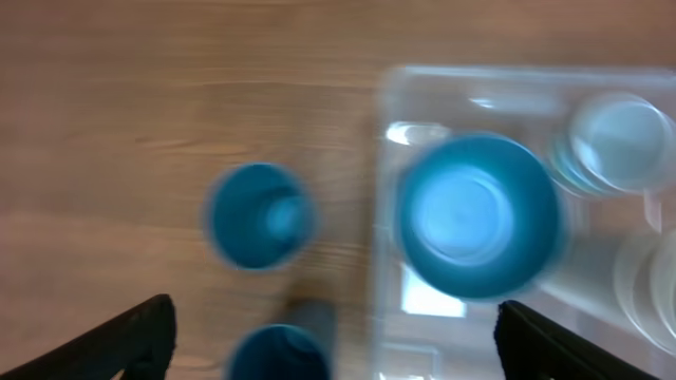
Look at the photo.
Prompt: Is the x-value of the small blue cup near (480, 225) larger than that of the dark blue cup near (261, 220) in the image?
Response: yes

Prompt: After mirroring the image left-to-right, would the small blue cup near (480, 225) sit to the right or left of the dark blue cup near (261, 220)?
Response: left

